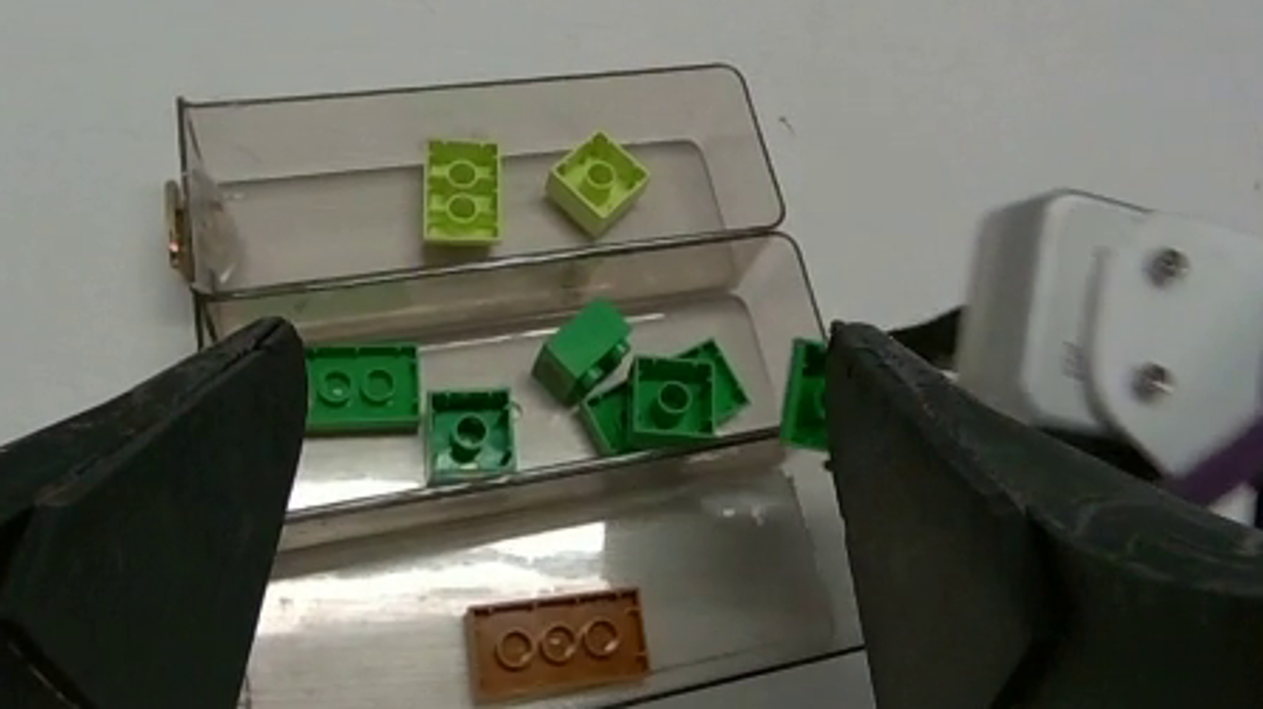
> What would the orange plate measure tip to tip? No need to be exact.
63 millimeters or so.
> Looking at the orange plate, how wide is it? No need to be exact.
33 millimeters
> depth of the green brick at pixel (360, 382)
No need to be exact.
It's about 428 millimeters away.
